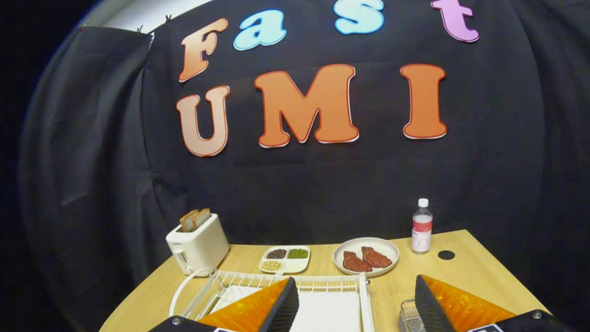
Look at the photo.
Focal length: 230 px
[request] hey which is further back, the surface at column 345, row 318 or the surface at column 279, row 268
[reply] Probably the surface at column 279, row 268.
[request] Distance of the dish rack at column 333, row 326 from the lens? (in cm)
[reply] Looks like 34.6 centimetres.
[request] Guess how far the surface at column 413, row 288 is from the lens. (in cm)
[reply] The surface at column 413, row 288 sits about 41.4 centimetres away.
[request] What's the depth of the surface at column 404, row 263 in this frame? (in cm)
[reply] Looks like 52.2 centimetres.
